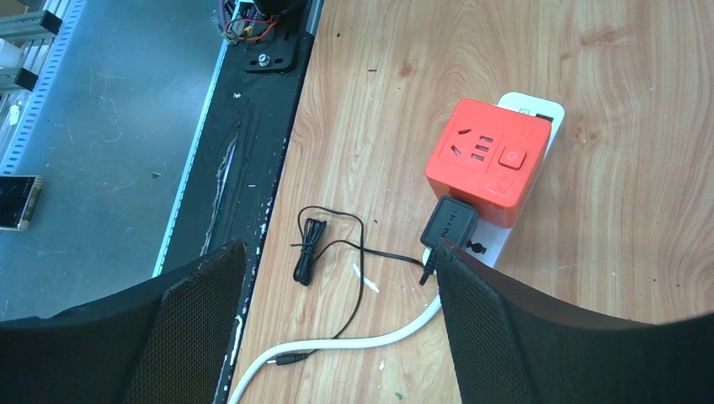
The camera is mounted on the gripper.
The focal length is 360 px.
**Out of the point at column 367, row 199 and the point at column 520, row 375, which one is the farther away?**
point at column 367, row 199

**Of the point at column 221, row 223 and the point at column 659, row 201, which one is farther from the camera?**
point at column 221, row 223

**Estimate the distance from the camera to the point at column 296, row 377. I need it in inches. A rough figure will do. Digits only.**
12

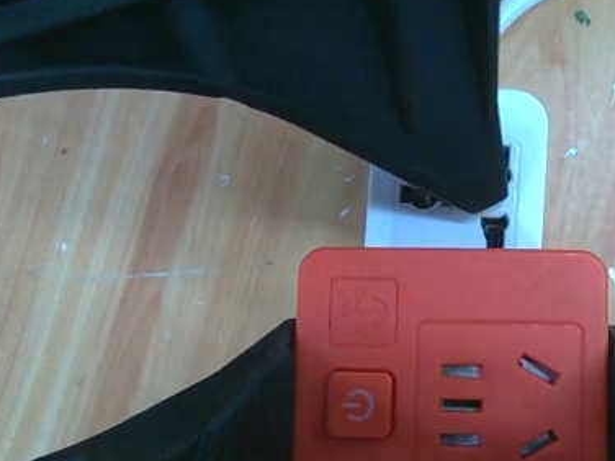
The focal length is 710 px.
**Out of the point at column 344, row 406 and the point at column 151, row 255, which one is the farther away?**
point at column 151, row 255

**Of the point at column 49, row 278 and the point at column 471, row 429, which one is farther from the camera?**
point at column 49, row 278

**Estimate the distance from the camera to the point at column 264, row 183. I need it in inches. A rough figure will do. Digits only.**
9

